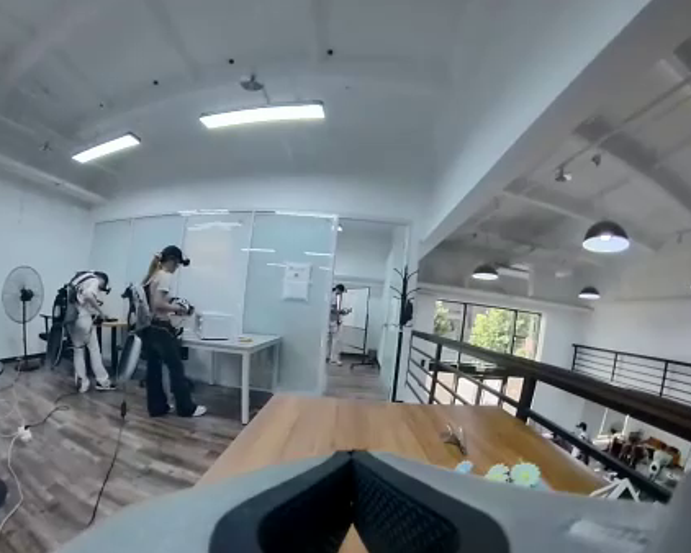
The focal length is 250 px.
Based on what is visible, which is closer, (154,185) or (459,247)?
(154,185)

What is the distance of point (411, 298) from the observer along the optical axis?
9.664 ft

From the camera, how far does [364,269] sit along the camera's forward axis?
5.355m

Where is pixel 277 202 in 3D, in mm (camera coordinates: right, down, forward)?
(-909, -1025, 3353)

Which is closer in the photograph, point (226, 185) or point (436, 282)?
point (226, 185)

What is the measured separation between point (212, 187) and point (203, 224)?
1.896 feet

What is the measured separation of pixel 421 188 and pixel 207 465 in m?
3.759

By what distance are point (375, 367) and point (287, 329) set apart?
2.858 m

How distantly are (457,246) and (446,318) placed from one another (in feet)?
6.216

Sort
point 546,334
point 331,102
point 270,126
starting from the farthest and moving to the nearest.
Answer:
point 546,334, point 270,126, point 331,102

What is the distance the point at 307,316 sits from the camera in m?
3.138

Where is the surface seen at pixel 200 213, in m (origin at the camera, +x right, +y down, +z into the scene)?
(-2.088, -0.984, 3.403)

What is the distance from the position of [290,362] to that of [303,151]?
9.536 feet

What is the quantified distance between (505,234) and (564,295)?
245.6cm

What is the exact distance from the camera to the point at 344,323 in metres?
5.510

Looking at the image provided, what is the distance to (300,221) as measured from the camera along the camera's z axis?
3318 millimetres

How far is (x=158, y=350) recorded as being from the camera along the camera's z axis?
1.991 m

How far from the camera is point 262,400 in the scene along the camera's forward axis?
2.673 meters

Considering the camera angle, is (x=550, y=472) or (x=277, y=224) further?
(x=277, y=224)

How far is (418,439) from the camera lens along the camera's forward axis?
63.6 centimetres

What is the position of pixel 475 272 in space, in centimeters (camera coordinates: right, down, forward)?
(265.7, -16.2, 478.8)

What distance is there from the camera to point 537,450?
1.740 feet

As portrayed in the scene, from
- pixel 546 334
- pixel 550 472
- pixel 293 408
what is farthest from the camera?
pixel 546 334
